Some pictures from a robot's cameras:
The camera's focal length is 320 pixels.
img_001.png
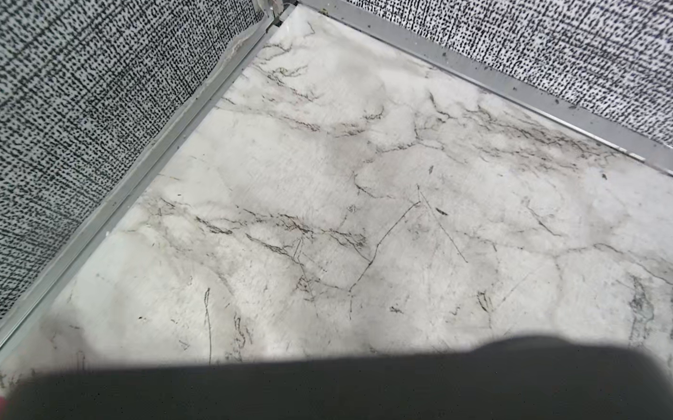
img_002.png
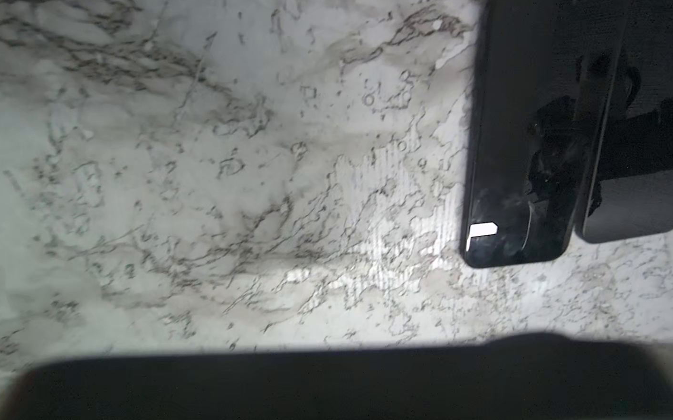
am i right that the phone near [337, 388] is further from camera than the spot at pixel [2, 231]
no

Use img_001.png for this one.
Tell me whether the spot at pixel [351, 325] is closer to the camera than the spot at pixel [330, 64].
yes

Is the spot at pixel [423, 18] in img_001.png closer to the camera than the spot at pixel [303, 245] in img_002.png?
no

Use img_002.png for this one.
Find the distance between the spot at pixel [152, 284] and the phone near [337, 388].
approximately 19 cm

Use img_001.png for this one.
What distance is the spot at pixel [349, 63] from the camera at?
approximately 28 cm

